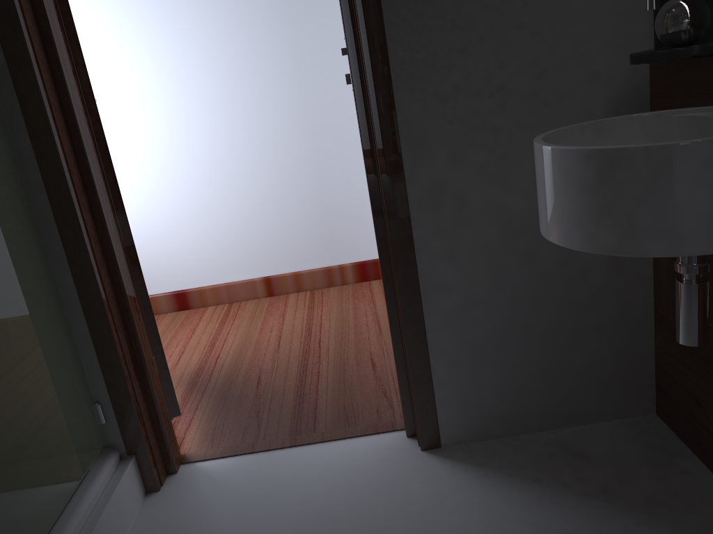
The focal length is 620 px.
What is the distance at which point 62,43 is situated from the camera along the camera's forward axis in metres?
1.51

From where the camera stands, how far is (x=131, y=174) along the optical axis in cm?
306

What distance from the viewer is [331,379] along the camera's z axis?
7.32ft

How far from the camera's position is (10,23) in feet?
4.55

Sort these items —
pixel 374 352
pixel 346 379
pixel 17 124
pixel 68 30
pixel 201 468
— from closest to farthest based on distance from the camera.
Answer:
pixel 17 124
pixel 68 30
pixel 201 468
pixel 346 379
pixel 374 352

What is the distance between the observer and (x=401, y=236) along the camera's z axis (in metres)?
1.56

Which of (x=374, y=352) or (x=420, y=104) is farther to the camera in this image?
(x=374, y=352)

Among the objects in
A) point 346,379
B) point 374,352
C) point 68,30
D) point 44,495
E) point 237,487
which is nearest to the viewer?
point 44,495

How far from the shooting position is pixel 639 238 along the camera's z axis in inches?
35.9

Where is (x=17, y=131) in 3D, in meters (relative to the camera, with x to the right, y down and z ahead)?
(-0.80, -0.32, 1.46)

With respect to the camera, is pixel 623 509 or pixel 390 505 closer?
pixel 623 509

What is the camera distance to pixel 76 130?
5.03 ft

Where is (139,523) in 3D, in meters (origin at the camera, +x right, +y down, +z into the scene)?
(-0.57, 0.68, 1.63)

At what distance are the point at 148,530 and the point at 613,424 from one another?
128 centimetres

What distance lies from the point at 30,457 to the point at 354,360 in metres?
1.24

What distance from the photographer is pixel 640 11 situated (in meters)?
1.42

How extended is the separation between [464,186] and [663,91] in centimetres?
49

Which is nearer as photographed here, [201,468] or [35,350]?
[35,350]

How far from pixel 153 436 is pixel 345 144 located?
1.76 metres

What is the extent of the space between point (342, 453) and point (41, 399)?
0.81m

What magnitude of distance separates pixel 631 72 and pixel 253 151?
6.46 feet

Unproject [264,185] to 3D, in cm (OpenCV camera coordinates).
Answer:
(-46, -41, 310)

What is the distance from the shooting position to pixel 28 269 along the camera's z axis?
4.72ft
